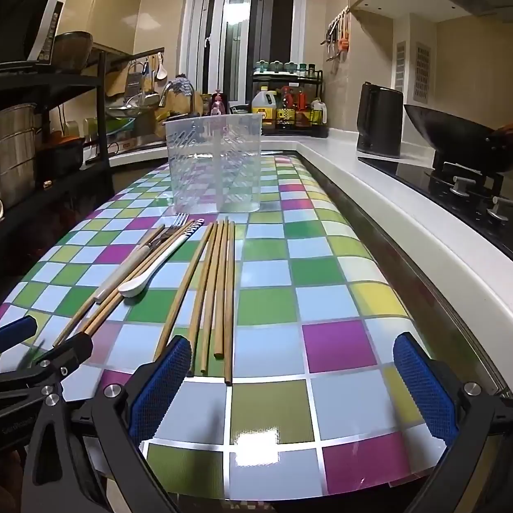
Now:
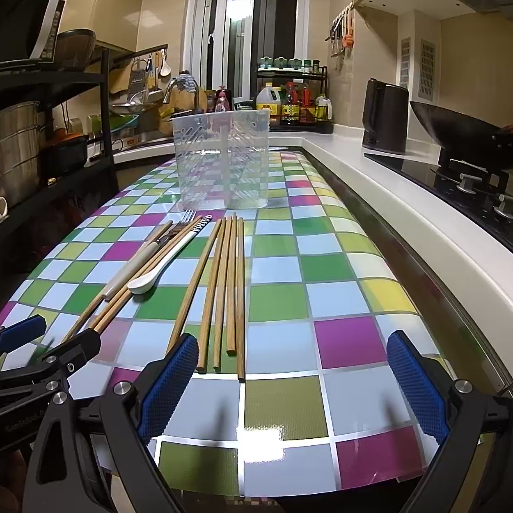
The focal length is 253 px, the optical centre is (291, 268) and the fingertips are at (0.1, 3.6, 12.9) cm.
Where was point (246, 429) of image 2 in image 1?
[233, 433]
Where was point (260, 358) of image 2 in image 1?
[247, 362]
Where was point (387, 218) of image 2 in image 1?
[380, 222]
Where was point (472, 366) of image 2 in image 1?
[466, 370]
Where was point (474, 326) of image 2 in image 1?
[466, 329]
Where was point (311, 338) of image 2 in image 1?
[299, 342]
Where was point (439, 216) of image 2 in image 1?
[432, 219]
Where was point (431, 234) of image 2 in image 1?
[423, 238]
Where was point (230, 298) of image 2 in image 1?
[219, 301]
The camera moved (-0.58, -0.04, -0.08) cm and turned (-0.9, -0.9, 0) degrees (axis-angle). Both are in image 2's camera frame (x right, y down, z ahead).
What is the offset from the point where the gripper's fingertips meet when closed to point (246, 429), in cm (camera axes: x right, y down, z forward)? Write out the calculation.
In image 1: (233, 433)
Lens distortion: too large to triangulate
Depth by eye ≈ 12.2 cm
Right of the camera ≈ -2.6 cm
Down from the camera ≈ 9.2 cm
From the fingertips = (right, down, depth) - fingertips = (-2.6, 9.2, 12.2) - (0.1, 3.6, 12.9) = (-2.7, 5.6, -0.7) cm
If I closed now, would that point be between the fingertips? no
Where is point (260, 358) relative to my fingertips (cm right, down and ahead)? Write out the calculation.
In image 1: (247, 362)
Lens distortion: small
Corrected for the turn = (247, 362) rotated by (0.9, 0.9, 0) degrees = (251, 357)
Parallax in x = 251 - 260 = -9 px, too small to triangulate
Depth by eye ≈ 16.5 cm
Right of the camera ≈ -2.1 cm
Down from the camera ≈ 6.2 cm
From the fingertips = (right, down, depth) - fingertips = (-2.1, 6.2, 16.5) - (0.1, 3.6, 12.9) = (-2.2, 2.6, 3.6) cm
If I closed now, would that point be between the fingertips? no
